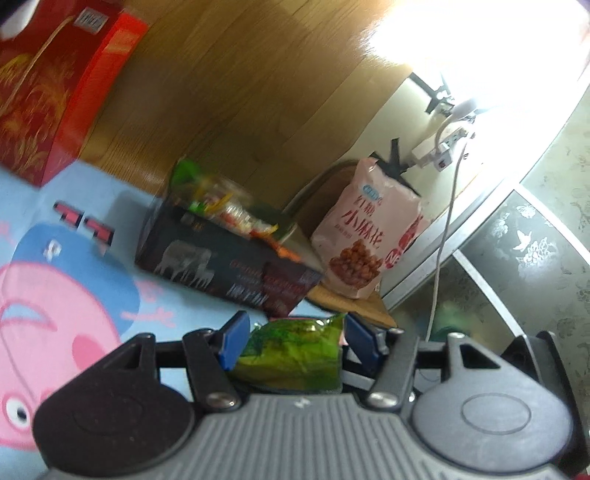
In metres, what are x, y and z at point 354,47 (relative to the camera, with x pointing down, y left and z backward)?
(-0.292, -0.075, -0.303)

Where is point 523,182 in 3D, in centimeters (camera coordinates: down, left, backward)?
(-19.2, -60.8, -55.1)

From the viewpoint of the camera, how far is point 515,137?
1.832ft

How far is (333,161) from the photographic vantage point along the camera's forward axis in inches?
16.72

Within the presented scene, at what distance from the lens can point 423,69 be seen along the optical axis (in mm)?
366

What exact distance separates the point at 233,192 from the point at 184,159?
80 millimetres

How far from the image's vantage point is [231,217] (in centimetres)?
29.5

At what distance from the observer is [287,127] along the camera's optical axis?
0.363 meters

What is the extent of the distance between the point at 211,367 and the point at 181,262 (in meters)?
0.187

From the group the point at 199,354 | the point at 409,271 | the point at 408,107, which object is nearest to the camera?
the point at 199,354

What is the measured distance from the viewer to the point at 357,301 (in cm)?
52.9

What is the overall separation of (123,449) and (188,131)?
1.214ft

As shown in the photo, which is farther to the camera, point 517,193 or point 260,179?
point 517,193

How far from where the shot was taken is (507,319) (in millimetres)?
507

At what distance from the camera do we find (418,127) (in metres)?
0.456

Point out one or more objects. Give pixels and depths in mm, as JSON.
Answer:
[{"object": "brown wooden panel", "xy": [240, 85], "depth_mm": 299}, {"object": "light blue cartoon-pig tablecloth", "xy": [66, 281], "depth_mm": 153}]

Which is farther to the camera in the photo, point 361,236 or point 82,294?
point 361,236

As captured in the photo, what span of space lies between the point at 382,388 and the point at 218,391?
0.043m
